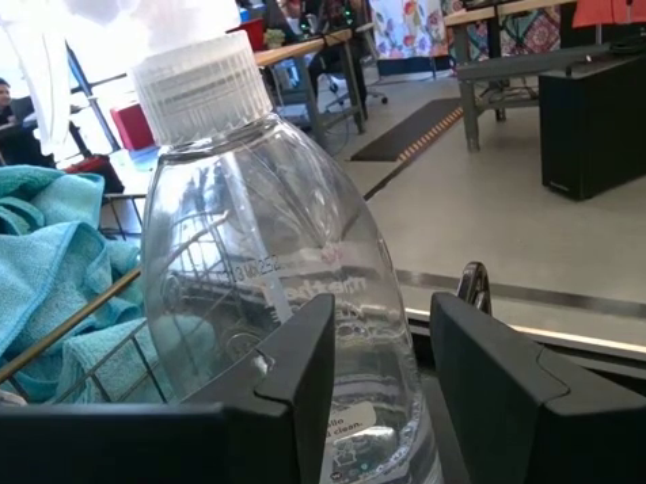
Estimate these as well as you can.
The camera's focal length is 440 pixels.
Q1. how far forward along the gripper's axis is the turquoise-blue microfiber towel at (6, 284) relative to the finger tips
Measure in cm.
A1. 11.5 cm

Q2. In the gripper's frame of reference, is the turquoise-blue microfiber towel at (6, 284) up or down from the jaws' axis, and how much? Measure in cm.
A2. Down 4.7 cm

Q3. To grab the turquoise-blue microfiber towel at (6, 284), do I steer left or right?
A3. Left

